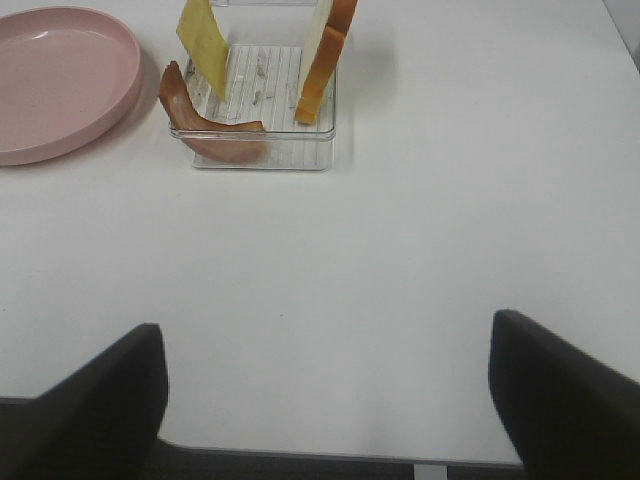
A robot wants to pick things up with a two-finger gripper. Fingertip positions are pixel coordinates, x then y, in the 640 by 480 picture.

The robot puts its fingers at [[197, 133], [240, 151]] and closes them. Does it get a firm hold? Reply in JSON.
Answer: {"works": false, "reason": "too_narrow"}

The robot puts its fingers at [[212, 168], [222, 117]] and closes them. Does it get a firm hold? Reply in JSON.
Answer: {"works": true}

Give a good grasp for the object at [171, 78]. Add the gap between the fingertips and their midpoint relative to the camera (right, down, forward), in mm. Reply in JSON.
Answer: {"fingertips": [[228, 118], [240, 174]], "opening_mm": 66, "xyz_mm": [-72, -64, 420]}

